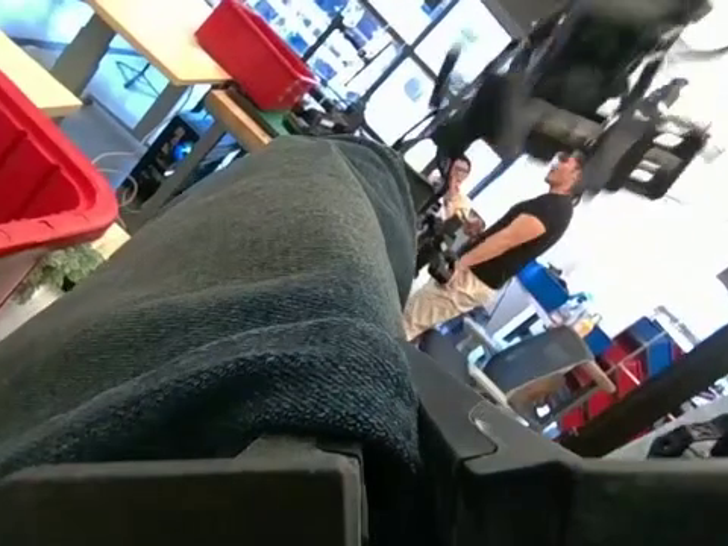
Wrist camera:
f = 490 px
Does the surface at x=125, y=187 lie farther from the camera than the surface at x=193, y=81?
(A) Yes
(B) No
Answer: A
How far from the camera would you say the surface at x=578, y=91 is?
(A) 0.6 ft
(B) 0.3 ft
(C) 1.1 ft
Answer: C
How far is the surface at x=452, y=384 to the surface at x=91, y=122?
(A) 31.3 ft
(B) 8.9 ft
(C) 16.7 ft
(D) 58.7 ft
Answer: B
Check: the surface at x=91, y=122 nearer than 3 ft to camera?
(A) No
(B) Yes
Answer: A
